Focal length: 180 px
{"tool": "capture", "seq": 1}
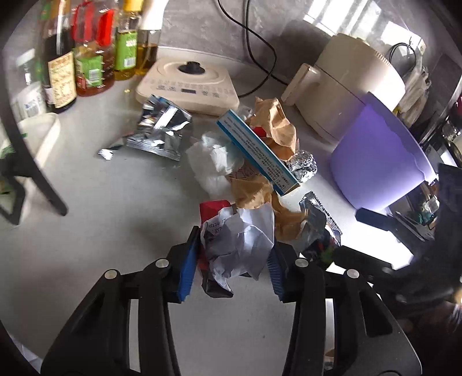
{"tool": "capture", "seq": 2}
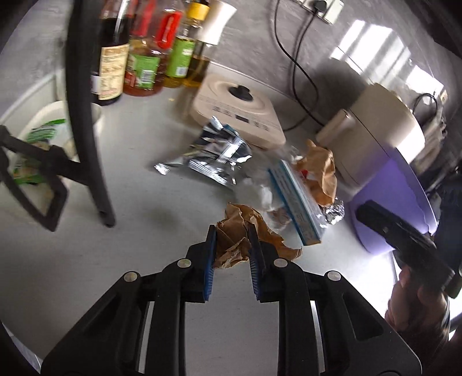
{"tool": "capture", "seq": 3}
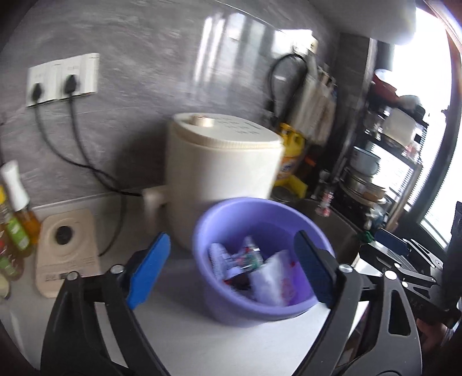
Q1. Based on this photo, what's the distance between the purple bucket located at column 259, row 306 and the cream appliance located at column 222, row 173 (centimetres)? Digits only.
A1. 18.3

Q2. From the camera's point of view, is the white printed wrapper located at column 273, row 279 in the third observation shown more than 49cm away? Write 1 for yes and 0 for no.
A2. 0

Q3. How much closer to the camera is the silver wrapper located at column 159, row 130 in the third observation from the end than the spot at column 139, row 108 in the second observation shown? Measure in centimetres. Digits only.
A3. 6.5

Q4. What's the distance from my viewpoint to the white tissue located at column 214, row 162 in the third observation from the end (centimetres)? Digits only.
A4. 16.5

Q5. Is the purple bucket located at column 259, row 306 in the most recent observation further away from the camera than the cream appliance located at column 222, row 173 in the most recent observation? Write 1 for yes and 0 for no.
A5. 0

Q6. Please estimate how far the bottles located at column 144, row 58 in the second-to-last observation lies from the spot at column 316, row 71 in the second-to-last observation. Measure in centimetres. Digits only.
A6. 41.4

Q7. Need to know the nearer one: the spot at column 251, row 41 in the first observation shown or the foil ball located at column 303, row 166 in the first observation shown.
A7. foil ball located at column 303, row 166 in the first observation shown

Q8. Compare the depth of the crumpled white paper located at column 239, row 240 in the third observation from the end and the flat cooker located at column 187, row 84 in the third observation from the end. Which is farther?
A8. flat cooker

